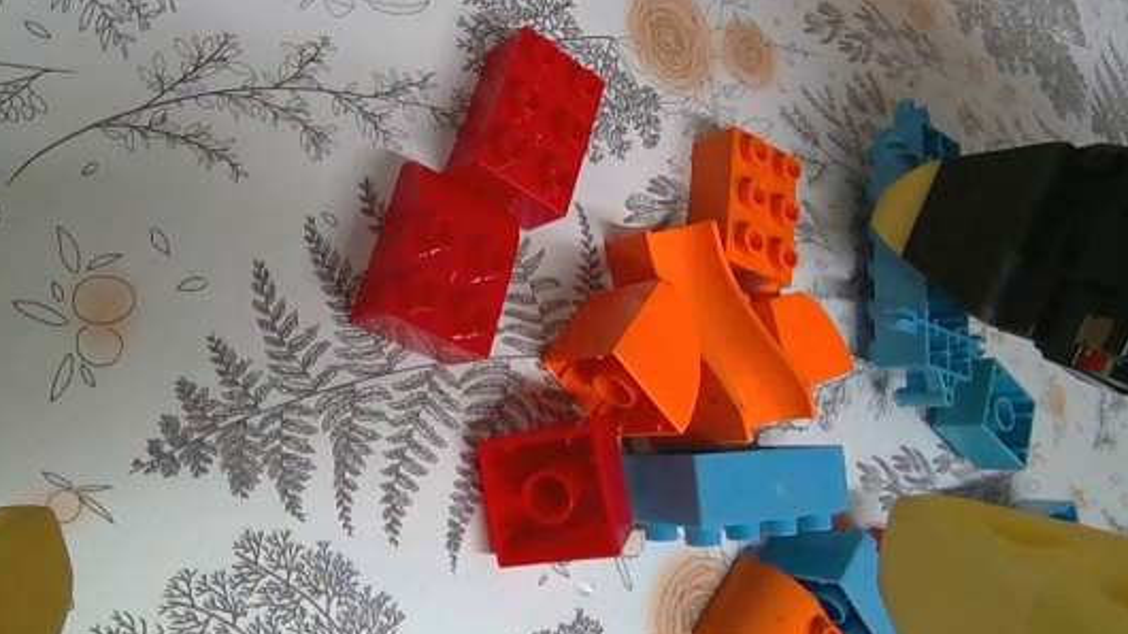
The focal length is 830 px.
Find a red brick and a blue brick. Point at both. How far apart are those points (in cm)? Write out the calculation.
Red brick: at (552, 494), depth ≈ 21.3 cm
Blue brick: at (739, 490), depth ≈ 22.5 cm
Offset in the image plane ≈ 5.2 cm
Depth offset = 22.5 - 21.3 = 1.2 cm
Distance = √(offset in the image plane² + depth offset²) = √(5.2² + 1.2²) = 5.3 cm
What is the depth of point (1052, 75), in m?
0.462
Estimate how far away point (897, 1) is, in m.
0.390
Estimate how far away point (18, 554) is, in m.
0.085
